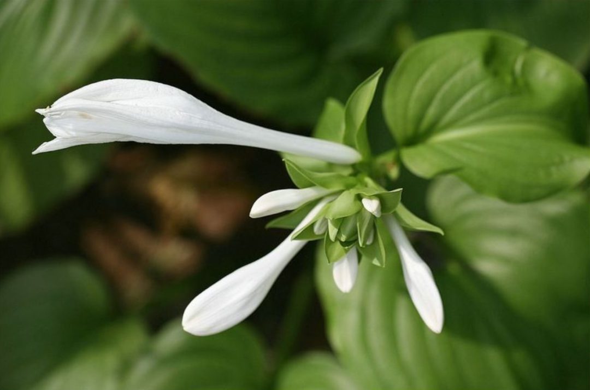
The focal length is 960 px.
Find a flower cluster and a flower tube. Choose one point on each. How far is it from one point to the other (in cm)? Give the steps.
Flower cluster: pixel (311, 207), depth: about 34.9 cm
Flower tube: pixel (165, 122), depth: about 30.2 cm
Gap in the image plane: about 5.4 cm
Depth gap = 34.9 - 30.2 = 4.7 cm
Distance = sqrt(gap in the image plane^2 + depth gap^2) = sqrt(5.4^2 + 4.7^2) = 7.2 cm
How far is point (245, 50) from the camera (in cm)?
47.1
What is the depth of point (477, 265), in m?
0.438
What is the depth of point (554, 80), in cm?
39.6
